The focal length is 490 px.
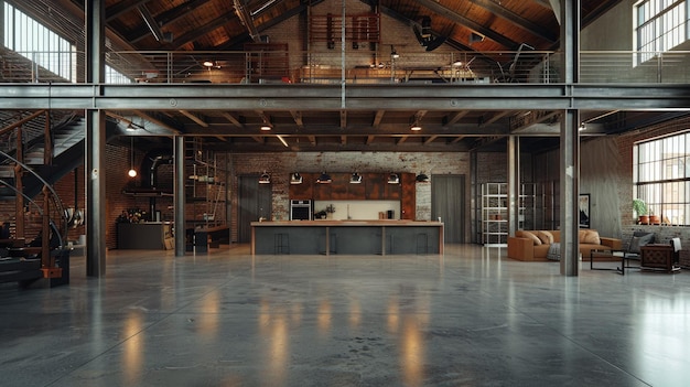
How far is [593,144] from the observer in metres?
13.8

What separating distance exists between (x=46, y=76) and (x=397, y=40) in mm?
10575

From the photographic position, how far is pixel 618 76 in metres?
11.7

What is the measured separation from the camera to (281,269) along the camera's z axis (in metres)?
10.1

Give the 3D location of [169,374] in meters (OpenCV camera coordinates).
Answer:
(-1.33, 1.36, 3.67)

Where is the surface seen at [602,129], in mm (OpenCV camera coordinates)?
(6766, -1681, 12773)

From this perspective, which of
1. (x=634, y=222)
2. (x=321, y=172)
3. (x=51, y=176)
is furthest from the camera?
(x=321, y=172)

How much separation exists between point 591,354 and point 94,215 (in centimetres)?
829

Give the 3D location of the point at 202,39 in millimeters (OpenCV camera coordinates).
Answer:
(-4627, -5002, 15750)

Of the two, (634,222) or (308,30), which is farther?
(308,30)

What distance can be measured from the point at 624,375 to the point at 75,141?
11.0 m

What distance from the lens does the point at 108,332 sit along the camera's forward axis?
16.2ft

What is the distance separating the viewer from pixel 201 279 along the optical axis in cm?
872

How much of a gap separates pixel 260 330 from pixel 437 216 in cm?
1335

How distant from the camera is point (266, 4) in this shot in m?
14.7

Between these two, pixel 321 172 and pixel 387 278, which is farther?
pixel 321 172

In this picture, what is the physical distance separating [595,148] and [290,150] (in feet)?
31.4

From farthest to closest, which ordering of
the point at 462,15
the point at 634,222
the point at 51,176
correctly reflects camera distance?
1. the point at 462,15
2. the point at 634,222
3. the point at 51,176

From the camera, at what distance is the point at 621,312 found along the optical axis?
5.94m

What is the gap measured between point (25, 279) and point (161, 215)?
30.0ft

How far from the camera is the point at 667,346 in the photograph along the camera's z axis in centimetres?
444

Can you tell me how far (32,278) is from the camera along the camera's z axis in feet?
25.2
